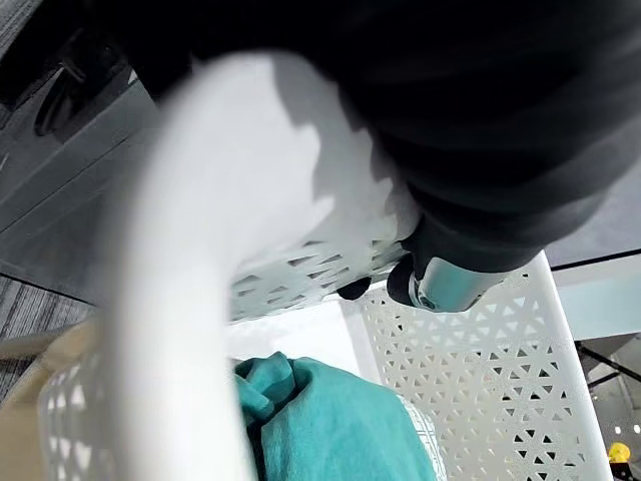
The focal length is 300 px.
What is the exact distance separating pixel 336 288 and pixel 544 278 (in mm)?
148

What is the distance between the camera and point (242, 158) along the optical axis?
54 mm

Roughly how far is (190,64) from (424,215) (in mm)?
68

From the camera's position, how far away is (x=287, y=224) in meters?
0.065

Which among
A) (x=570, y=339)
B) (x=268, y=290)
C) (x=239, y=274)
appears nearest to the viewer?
(x=239, y=274)

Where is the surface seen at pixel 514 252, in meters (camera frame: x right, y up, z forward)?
(0.044, 0.000, 0.072)

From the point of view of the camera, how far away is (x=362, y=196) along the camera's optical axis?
0.234 ft

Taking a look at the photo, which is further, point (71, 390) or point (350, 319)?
point (350, 319)

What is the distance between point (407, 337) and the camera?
0.872 feet

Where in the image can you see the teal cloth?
(331, 422)

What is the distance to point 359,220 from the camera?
75 mm

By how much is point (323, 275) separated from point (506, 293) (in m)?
0.166

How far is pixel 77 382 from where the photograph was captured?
0.091 meters

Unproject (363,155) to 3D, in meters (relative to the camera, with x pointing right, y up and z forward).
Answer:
(0.008, 0.021, 0.067)

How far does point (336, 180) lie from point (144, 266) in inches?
1.56

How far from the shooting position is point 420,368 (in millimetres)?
256

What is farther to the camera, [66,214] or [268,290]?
[66,214]

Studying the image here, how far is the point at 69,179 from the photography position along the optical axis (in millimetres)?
336
